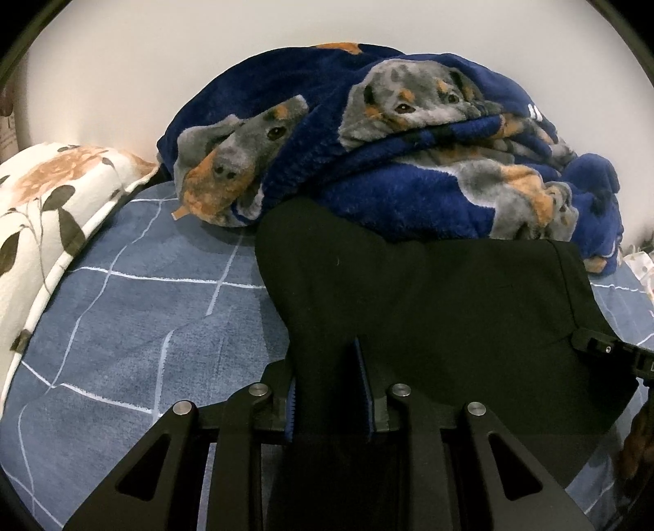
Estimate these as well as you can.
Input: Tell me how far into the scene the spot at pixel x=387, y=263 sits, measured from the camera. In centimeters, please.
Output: Somewhere near 14.9 centimeters.
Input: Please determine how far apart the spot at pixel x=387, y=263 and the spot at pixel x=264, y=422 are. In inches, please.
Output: About 4.4 inches.
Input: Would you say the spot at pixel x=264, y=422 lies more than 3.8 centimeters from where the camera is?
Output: yes
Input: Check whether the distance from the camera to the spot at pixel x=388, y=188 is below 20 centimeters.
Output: yes
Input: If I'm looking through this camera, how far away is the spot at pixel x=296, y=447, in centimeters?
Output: 8.3 centimeters.
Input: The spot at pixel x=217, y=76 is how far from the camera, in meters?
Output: The camera is 0.174 meters from the spot at pixel x=217, y=76.
